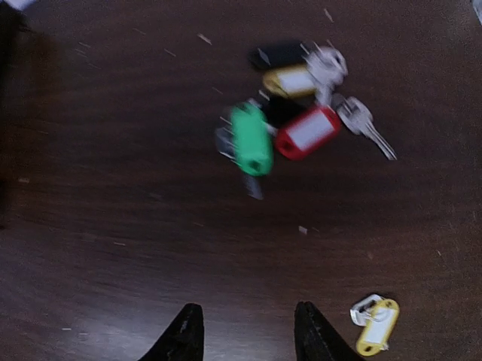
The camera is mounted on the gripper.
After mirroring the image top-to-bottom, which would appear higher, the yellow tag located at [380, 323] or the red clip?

the yellow tag

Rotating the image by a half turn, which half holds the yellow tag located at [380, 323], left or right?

left

